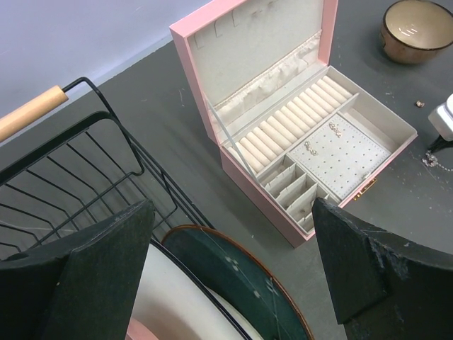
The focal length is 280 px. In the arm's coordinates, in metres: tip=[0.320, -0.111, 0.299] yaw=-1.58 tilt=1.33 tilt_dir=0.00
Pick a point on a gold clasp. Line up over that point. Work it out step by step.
Gold clasp: at (361, 193)
Where the gripper would land: (238, 239)
Gap right in the image ≈ 0.169 m
Gap up in the image ≈ 0.097 m
Image right, in the arm's axes = (cos(yaw), sin(yaw)) = (cos(-1.58), sin(-1.58)) = (-0.009, -1.000)
Image up, in the arm's axes = (-sin(yaw), cos(yaw)) = (1.000, -0.009)
Move = gap right × image right + gap up × image up = 0.169 × (-0.009, -1.000) + 0.097 × (1.000, -0.009) = (0.095, -0.170) m
Goal = tip + move = (0.320, -0.111) + (0.095, -0.170) = (0.415, -0.281) m
Length of the move = √(0.095² + (-0.170)²) = 0.195 m
Already lined up (within 0.02 m)? 0.195 ≥ 0.02, so no
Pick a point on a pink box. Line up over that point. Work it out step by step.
Pink box: at (301, 134)
Where the gripper would land: (238, 239)
Gap right in the image ≈ 0.087 m
Gap up in the image ≈ 0.179 m
Image right, in the arm's axes = (cos(yaw), sin(yaw)) = (cos(-1.58), sin(-1.58)) = (-0.009, -1.000)
Image up, in the arm's axes = (-sin(yaw), cos(yaw)) = (1.000, -0.009)
Move = gap right × image right + gap up × image up = 0.087 × (-0.009, -1.000) + 0.179 × (1.000, -0.009) = (0.178, -0.089) m
Goal = tip + move = (0.320, -0.111) + (0.178, -0.089) = (0.498, -0.200) m
Length of the move = √(0.178² + (-0.089)²) = 0.199 m
Already lined up (within 0.02 m)? 0.199 ≥ 0.02, so no
